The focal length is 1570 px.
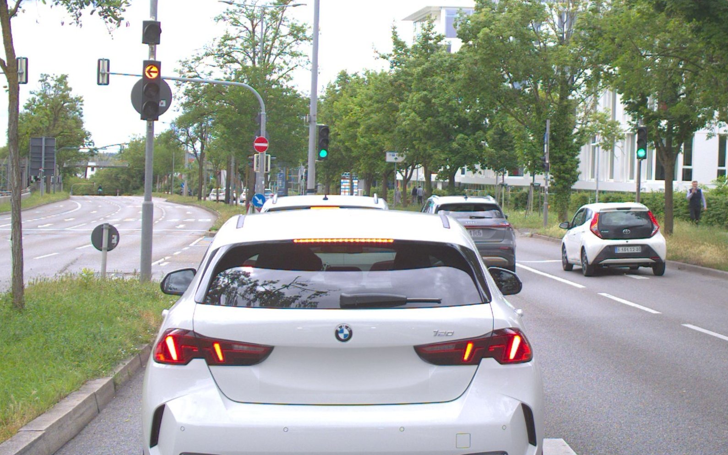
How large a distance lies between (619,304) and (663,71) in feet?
51.4

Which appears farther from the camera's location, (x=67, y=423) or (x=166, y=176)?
(x=166, y=176)

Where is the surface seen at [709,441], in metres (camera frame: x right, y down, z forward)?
(2.25, 1.38, 10.21)

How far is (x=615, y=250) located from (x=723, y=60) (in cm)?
1126

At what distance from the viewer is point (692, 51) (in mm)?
39261

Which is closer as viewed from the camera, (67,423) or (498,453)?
(498,453)

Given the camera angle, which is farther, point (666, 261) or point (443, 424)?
point (666, 261)

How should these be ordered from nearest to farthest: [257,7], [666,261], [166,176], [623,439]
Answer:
1. [623,439]
2. [166,176]
3. [666,261]
4. [257,7]

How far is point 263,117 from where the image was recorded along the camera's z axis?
64.5 meters

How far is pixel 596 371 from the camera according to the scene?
46.6 ft

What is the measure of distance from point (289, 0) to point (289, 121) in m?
15.9

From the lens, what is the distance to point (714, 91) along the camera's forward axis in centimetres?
4210

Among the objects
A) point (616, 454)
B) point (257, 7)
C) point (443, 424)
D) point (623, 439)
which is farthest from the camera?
point (257, 7)

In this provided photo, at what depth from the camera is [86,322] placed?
14.9 meters

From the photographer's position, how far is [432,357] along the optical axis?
21.3 feet

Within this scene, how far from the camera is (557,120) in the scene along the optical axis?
64276mm

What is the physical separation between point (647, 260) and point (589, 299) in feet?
19.4

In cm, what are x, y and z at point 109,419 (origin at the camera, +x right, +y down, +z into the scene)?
(-177, 133, 1094)

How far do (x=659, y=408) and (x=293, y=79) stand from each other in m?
55.3

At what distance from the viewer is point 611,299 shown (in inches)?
960

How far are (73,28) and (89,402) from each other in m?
5.17

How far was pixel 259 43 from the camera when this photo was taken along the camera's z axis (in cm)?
7623

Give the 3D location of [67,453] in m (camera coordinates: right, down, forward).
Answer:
(-1.77, 1.34, 9.39)
